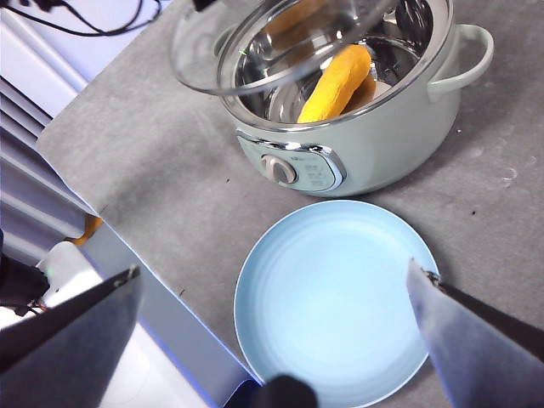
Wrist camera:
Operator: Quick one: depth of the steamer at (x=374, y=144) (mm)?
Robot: 350
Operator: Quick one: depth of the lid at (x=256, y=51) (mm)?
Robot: 457
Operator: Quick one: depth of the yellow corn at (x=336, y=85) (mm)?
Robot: 419
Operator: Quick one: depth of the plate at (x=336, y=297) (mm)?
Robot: 379
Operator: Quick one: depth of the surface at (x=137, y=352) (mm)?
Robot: 456
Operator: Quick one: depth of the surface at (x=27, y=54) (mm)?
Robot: 1222
